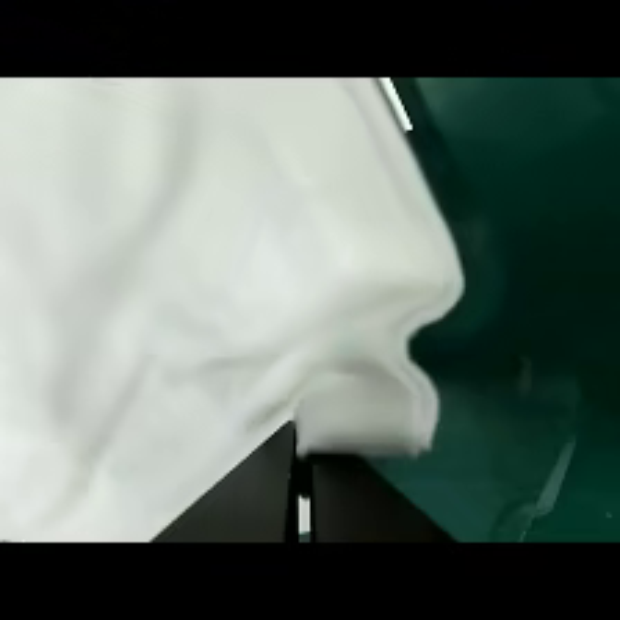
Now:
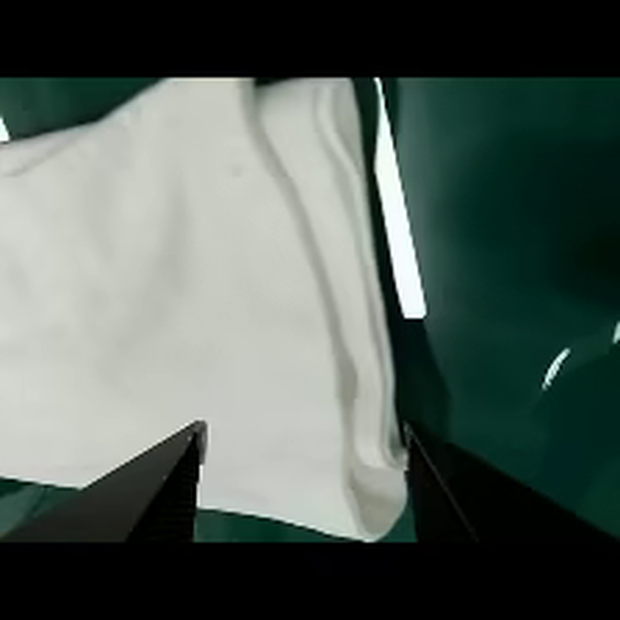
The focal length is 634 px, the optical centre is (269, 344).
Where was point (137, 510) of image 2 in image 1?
on the gripper
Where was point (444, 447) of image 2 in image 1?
on the gripper
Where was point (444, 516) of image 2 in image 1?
on the gripper
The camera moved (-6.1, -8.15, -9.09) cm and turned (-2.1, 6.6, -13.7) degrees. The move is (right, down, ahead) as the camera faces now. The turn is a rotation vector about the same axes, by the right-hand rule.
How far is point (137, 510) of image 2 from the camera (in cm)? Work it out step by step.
Same point in image 1: it moves with the camera, so can't triangulate
Depth by eye ≈ 11.9 cm
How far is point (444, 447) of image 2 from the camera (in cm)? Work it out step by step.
Same point in image 1: it moves with the camera, so can't triangulate
Depth by eye ≈ 14.5 cm
